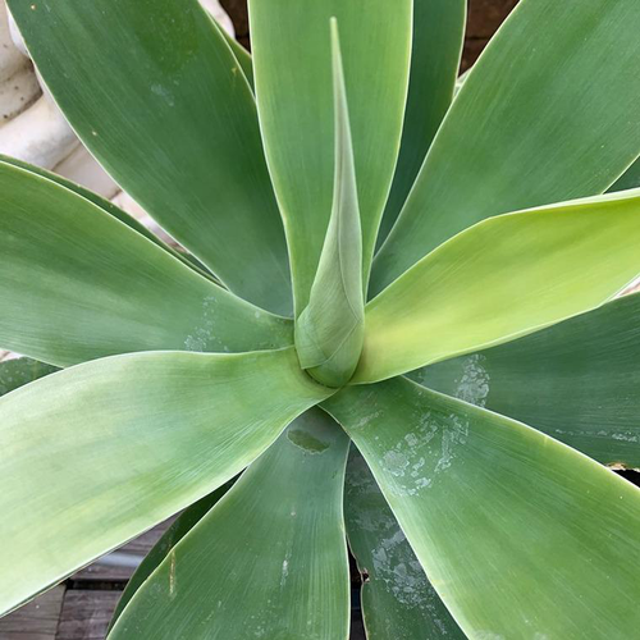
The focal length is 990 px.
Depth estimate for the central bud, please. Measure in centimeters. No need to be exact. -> 63 cm.
